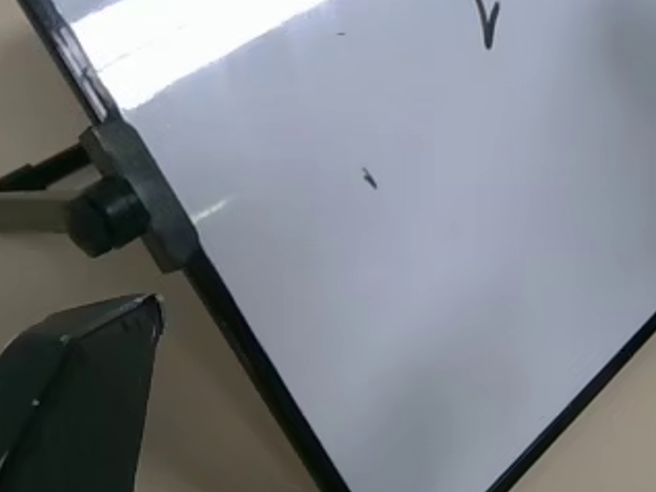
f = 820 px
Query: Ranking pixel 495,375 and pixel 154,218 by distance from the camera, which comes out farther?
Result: Pixel 495,375 is farther.
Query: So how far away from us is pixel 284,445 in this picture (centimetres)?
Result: Its depth is about 20.4 cm.
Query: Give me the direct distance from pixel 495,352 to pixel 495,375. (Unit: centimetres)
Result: ~0.6 cm
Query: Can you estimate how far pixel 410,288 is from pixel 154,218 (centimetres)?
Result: That's roughly 6.4 cm.
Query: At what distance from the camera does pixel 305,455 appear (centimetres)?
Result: Pixel 305,455 sits about 17.5 cm away.
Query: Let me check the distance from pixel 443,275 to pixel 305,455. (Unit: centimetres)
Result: Somewhere around 5.4 cm.
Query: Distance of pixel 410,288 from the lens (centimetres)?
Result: Looks like 19.0 cm.
